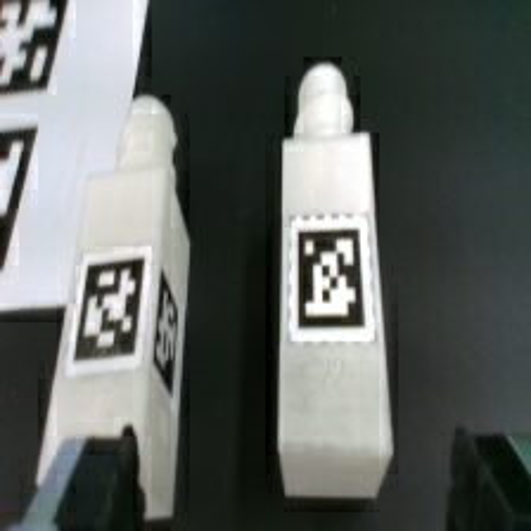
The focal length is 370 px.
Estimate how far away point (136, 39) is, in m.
0.203
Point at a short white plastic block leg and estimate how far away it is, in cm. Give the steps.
Position in the image: (335, 418)
Edge pixels: (283, 280), (378, 280)
Span in the image = 378 - 283 = 95 px
Physical span ≈ 2.9 cm
Distance = focal length × physical span / span in the image = 370 × 2.9 / 95 = 11.3 cm
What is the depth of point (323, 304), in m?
0.114
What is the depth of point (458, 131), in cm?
16.6
